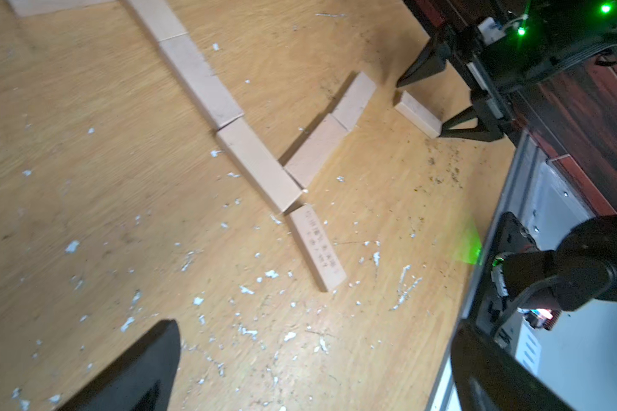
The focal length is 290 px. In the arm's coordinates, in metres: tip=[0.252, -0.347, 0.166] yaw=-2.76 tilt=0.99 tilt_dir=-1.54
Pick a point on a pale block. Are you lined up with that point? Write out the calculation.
Pale block: at (258, 165)
Spot straight below the gripper: (217, 322)
Offset right in the image ≈ 0.018 m
Offset up in the image ≈ 0.122 m
Image right, in the arm's axes = (cos(yaw), sin(yaw)) = (cos(-2.76), sin(-2.76)) = (-0.928, -0.372)
Image up, in the arm's axes = (-sin(yaw), cos(yaw)) = (0.372, -0.928)
Move = offset right · image right + offset up · image up = 0.018 · (-0.928, -0.372) + 0.122 · (0.372, -0.928) = (0.029, -0.120) m
Goal = tip + move = (0.252, -0.347) + (0.029, -0.120) = (0.281, -0.467) m
Distance to move = √(0.029² + (-0.120)²) = 0.123 m
Lined up (within 0.02 m)? 0.123 ≥ 0.02, so no
